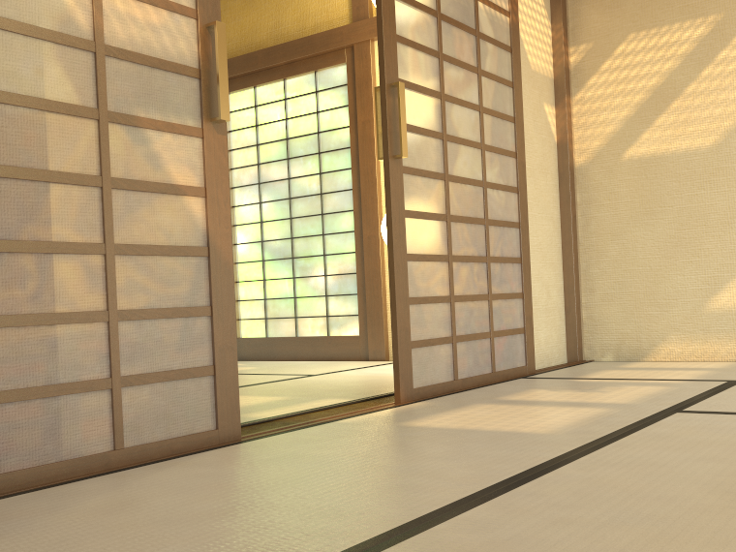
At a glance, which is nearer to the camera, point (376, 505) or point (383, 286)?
point (376, 505)

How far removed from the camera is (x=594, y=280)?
17.0 feet

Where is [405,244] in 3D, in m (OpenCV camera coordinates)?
(0.15, -0.13, 3.53)

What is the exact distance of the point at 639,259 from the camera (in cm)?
504

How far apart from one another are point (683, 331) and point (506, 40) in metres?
1.90

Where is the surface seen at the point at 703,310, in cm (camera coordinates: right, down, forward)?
(186, 19, 484)

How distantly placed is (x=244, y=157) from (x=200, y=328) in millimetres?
4365

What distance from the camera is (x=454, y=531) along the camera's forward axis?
150 cm

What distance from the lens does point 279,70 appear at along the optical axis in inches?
256

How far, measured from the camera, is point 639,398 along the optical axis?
3253 millimetres

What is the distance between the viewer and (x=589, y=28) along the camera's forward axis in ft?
17.1

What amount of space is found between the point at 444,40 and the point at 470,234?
883mm

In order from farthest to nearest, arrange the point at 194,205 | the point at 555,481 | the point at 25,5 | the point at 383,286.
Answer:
the point at 383,286 → the point at 194,205 → the point at 25,5 → the point at 555,481

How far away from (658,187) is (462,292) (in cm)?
171

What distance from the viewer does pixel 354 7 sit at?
239 inches

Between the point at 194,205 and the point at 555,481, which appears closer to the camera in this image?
the point at 555,481

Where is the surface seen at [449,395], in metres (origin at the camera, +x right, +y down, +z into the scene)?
(0.34, 0.50, 3.62)

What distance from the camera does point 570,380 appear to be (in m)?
4.05

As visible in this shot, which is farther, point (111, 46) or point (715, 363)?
point (715, 363)

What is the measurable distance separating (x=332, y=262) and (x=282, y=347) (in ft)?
2.57

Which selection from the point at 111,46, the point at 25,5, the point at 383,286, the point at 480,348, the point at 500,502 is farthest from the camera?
the point at 383,286

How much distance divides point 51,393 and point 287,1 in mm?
4963

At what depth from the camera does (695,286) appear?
4.87m
